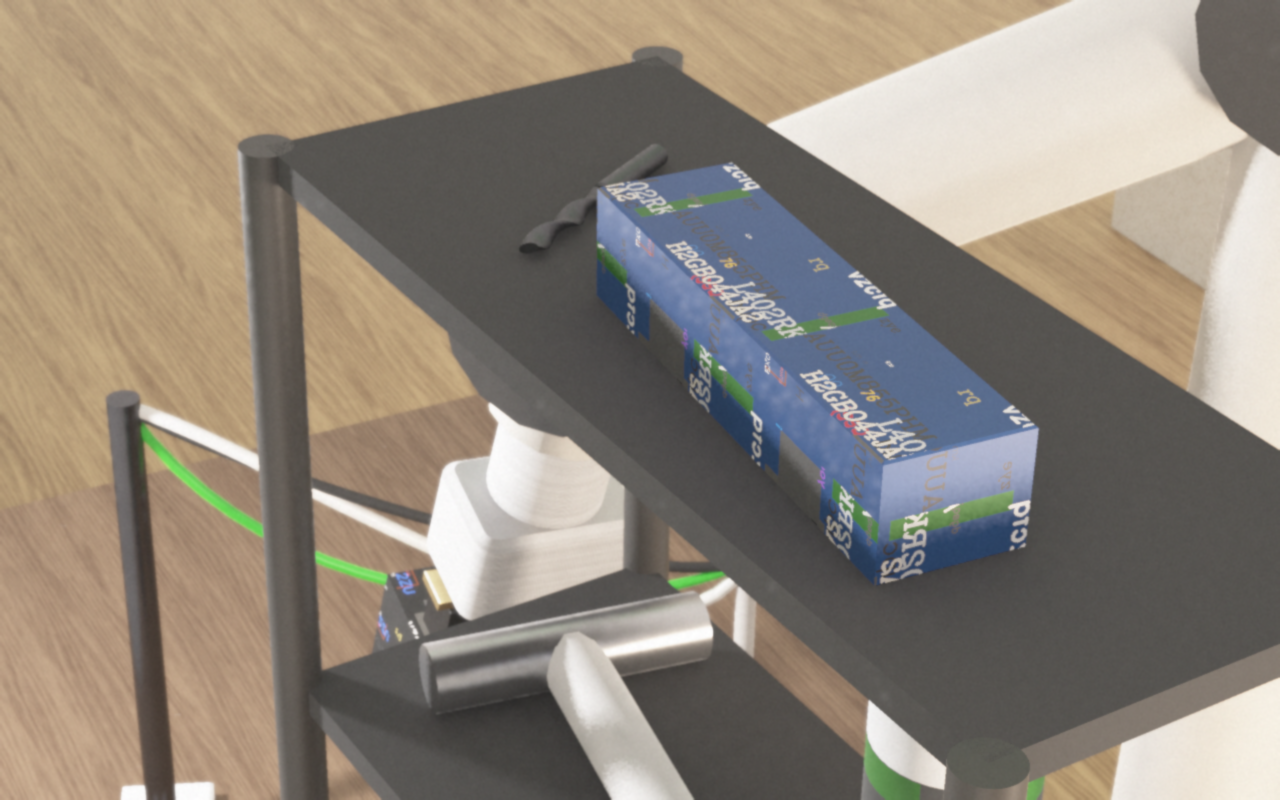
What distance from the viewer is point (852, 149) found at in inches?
39.52

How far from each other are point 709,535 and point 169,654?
3.821ft

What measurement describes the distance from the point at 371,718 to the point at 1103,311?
10.136 ft

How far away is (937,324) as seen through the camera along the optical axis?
0.787 meters

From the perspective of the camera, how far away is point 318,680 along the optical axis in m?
0.998

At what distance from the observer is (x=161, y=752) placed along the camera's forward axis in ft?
5.155

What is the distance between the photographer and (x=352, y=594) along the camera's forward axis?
1.861 m

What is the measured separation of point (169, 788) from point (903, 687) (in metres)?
1.035

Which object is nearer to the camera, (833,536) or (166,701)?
(833,536)

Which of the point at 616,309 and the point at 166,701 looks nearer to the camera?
the point at 616,309

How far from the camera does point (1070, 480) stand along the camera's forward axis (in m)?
0.711

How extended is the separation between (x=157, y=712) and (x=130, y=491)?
15.7 centimetres

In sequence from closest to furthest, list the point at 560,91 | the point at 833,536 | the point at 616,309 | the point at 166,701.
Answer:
the point at 833,536, the point at 616,309, the point at 560,91, the point at 166,701

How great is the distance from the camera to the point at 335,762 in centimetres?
169.5

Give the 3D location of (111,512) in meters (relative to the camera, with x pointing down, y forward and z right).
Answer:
(0.084, 1.949, -0.396)

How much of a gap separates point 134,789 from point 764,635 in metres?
0.454

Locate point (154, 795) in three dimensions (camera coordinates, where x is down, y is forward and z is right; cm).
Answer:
(24.2, 158.7, -29.7)

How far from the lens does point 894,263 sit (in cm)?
82.2

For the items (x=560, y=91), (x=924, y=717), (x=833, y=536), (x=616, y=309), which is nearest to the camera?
(x=924, y=717)

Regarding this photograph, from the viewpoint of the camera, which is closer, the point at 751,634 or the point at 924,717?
the point at 924,717

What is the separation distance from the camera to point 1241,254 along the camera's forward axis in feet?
3.167

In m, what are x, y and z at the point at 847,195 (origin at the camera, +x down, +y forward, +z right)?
(-0.068, 0.864, 0.069)

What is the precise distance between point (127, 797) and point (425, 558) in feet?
1.118
